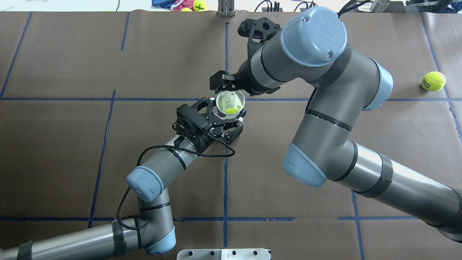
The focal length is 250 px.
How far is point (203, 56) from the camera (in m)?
0.957
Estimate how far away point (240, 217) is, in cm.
75.9
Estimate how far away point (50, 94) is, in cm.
89.6
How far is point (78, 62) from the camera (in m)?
0.941
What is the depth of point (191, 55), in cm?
96.4
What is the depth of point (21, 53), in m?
0.951
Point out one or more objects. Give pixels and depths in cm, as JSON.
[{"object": "aluminium frame post", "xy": [226, 8], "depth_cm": 99.2}, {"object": "spare tennis ball on desk", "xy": [198, 5], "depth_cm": 112.2}, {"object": "small metal cup", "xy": [377, 5], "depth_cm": 107.8}]
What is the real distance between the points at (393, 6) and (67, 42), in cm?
135.9
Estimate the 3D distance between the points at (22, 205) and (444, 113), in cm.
141.3
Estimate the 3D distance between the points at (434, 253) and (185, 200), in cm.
74.3
